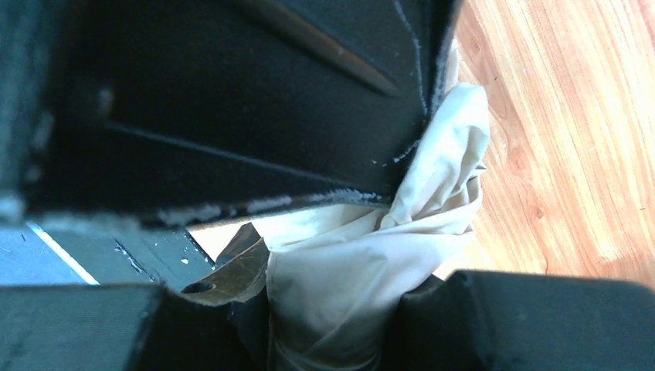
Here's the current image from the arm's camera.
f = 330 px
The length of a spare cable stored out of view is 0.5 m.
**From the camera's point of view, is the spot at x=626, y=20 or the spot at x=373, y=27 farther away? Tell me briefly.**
The spot at x=626, y=20 sits farther back.

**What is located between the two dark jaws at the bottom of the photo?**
A wrinkled, off-white, flexible material

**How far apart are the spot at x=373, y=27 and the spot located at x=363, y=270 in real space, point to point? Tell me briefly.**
Around 5.3 centimetres.

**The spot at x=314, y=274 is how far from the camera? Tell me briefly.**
Depth: 8.0 centimetres.

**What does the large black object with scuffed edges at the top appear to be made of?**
Hard plastic, apparently

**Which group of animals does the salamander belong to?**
Amphibians

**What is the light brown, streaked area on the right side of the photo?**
It is a flat surface with a wood-grain appearance.

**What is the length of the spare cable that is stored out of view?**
The spare cable is 0.5 m long.

